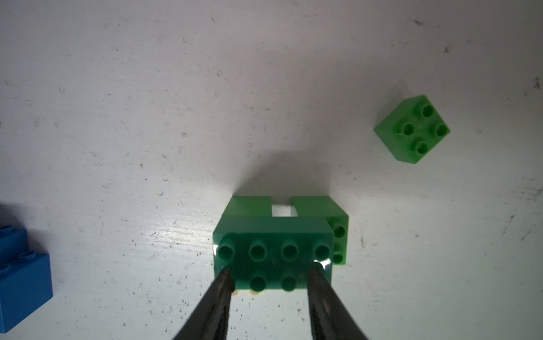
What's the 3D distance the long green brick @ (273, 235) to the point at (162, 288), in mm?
135 mm.
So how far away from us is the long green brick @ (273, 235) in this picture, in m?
0.096 m.
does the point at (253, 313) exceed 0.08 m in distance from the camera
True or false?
True.
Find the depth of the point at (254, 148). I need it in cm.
14.8 cm.
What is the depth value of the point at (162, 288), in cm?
16.5 cm.
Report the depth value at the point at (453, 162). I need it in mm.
154 mm.
